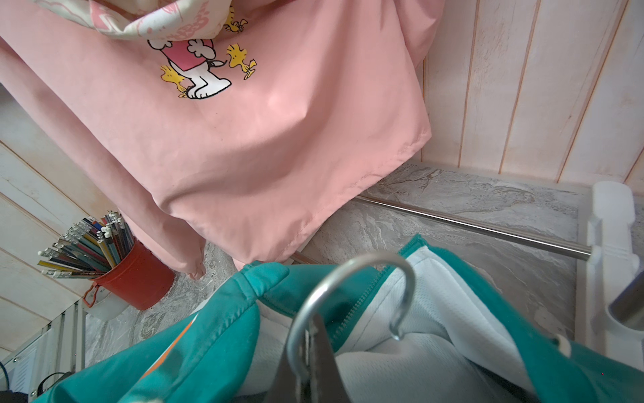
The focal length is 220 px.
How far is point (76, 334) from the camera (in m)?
0.479
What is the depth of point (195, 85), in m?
0.234
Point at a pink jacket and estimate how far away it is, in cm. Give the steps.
Pixel: (226, 150)
Endpoints: (52, 138), (428, 138)
Span in the image = 428 - 52 = 376 px
Actual span ~ 42.7 cm
Depth = focal length * actual span / span in the image = 220 * 42.7 / 376 = 25.0 cm
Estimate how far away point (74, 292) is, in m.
0.553
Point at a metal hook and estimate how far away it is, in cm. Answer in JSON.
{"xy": [303, 315], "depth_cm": 8.7}
